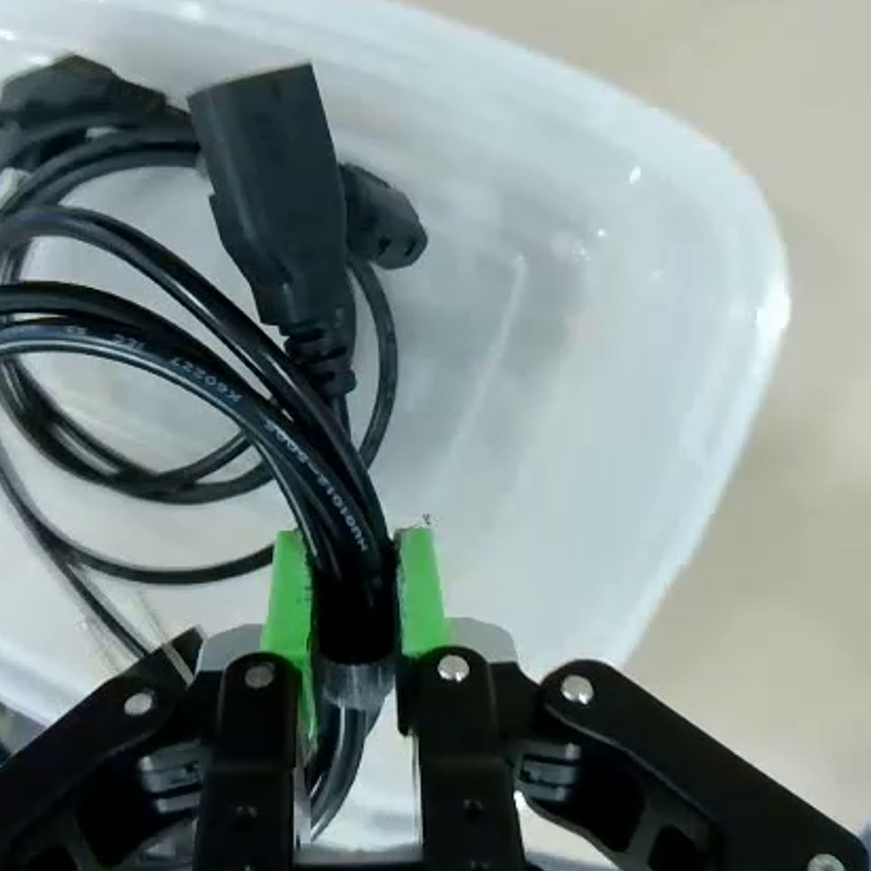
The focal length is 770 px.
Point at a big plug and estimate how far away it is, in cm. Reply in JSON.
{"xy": [278, 210], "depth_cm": 12.3}
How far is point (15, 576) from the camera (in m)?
0.344
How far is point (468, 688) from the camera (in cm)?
10.1
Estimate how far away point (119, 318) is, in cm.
13.1
